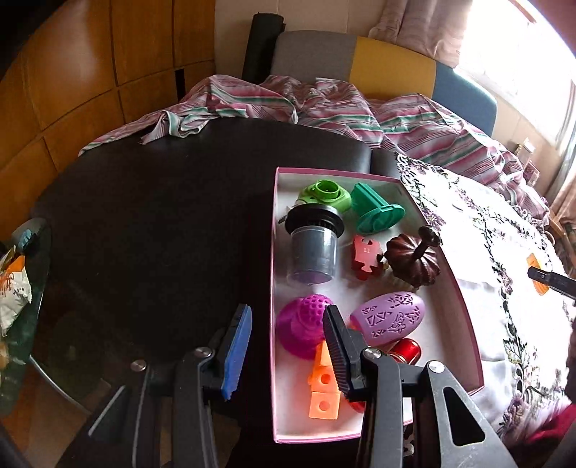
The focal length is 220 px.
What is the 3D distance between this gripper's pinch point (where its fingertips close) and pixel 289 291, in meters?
0.071

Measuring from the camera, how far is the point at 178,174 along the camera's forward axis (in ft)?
1.084

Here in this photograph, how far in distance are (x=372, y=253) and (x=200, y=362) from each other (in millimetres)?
190

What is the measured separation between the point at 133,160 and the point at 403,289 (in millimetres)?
546

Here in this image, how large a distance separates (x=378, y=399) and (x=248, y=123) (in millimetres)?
583

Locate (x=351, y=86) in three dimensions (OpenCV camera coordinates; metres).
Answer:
(0.252, -0.638, 0.647)

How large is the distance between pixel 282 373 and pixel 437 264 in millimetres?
183

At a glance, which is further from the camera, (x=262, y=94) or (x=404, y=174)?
(x=262, y=94)

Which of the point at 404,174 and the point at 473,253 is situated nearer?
the point at 473,253

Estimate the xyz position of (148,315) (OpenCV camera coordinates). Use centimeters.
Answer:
(-13.5, 6.2, 18.1)

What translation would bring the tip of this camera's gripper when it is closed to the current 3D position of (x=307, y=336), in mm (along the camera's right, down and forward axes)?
(16, 27, 22)

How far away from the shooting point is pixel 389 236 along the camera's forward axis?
9.97 inches

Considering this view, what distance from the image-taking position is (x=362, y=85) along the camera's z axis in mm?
712

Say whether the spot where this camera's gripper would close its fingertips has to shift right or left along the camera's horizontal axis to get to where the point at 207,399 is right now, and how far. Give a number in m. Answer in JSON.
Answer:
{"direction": "left", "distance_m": 0.026}

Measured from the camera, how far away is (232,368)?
0.075 meters

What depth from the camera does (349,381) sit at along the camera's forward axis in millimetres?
67

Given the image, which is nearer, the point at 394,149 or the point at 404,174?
the point at 404,174

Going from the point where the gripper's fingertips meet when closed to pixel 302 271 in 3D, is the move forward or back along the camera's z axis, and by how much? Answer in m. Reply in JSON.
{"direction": "forward", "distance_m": 0.046}

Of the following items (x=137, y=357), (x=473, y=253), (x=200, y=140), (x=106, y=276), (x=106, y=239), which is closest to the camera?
(x=137, y=357)

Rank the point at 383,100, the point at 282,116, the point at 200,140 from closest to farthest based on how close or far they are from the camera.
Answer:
the point at 200,140, the point at 282,116, the point at 383,100

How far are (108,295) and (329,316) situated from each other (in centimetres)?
23.7

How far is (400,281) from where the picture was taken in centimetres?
20.7

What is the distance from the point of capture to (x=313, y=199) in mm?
236

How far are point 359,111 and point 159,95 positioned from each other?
93.8 centimetres

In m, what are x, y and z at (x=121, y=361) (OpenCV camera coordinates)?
(-0.156, 0.104, 0.146)

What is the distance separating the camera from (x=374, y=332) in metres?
0.155

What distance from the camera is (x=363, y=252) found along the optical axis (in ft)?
0.704
